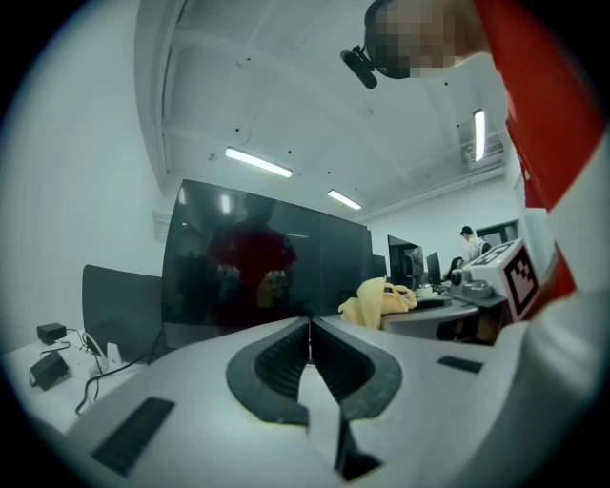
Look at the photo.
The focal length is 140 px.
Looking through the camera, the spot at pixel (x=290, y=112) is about 1871 mm away.
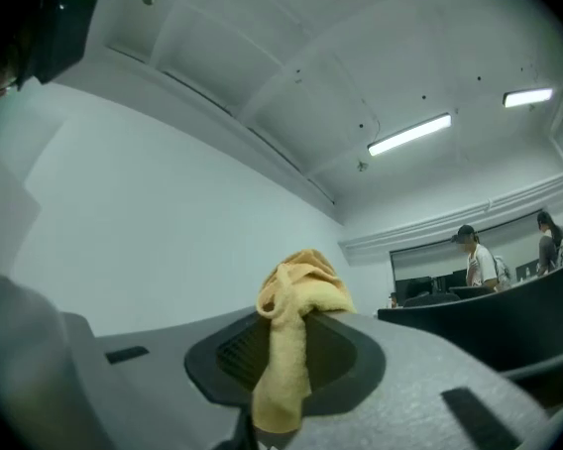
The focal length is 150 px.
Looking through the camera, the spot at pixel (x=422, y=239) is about 2243 mm away.
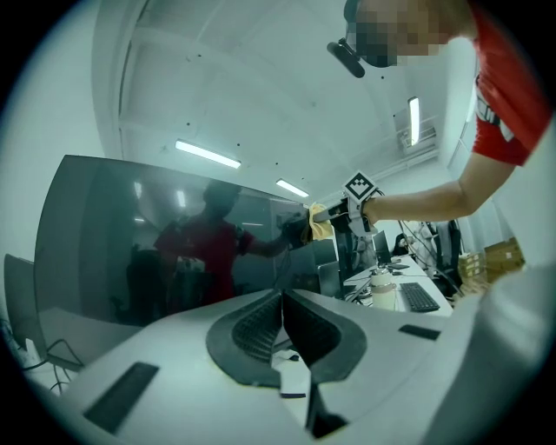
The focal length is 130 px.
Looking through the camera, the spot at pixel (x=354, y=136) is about 2500 mm away.
